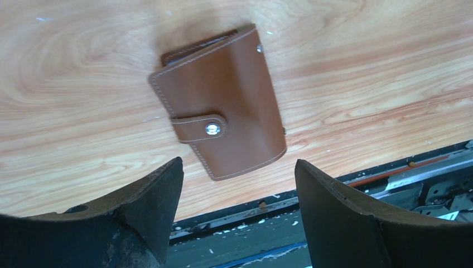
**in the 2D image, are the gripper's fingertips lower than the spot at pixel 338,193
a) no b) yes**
a

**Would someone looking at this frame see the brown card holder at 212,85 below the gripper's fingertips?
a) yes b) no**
b

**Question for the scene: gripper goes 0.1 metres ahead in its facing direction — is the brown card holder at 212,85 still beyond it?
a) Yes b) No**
b

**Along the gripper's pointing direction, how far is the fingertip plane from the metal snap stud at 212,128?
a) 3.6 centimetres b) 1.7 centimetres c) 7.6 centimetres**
a

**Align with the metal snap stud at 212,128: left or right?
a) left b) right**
a

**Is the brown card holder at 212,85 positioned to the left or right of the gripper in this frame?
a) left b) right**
a

